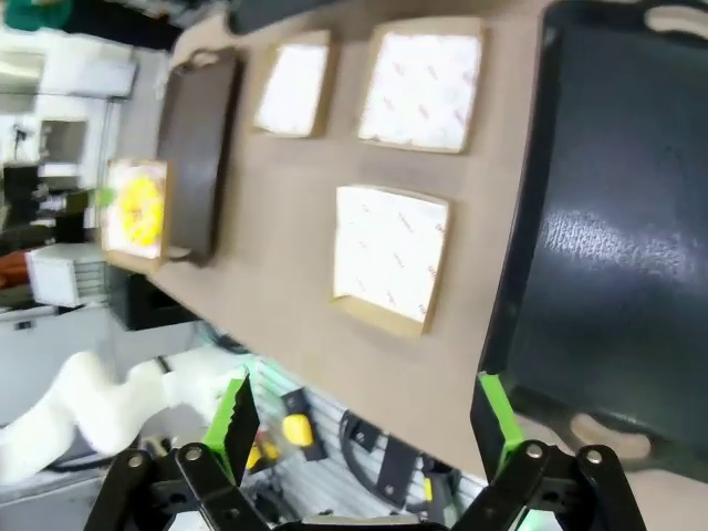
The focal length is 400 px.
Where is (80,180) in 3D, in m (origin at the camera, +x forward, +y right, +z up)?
(3.143, -2.634, 0.903)

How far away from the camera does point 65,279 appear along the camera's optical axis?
4.744 ft

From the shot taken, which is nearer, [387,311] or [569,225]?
[569,225]

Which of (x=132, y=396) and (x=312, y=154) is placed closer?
(x=312, y=154)

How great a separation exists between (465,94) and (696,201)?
24.4 centimetres

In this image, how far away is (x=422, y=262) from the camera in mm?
419

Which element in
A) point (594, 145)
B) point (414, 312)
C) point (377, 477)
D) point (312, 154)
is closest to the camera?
point (594, 145)

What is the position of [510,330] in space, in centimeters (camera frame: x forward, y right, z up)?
(35.6, 14.6, -5.2)

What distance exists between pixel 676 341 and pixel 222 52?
76.1 centimetres

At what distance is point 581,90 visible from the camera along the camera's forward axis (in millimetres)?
293

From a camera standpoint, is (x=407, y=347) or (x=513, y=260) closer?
(x=513, y=260)

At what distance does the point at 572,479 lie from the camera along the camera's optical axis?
82 millimetres

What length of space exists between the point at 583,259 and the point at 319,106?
1.178 feet

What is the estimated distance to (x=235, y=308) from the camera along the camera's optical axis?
647mm

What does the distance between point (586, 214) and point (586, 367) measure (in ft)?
0.449

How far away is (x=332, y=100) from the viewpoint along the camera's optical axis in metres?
0.482

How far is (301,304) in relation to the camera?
0.544m

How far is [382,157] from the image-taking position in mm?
443

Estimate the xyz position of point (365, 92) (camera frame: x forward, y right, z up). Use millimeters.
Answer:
(422, 12, 207)

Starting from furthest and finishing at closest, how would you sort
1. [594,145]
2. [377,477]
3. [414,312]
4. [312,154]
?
[377,477], [312,154], [414,312], [594,145]

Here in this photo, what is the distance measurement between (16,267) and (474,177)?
355.3 centimetres

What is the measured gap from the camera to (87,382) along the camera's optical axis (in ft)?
2.096

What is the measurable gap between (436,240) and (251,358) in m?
0.592
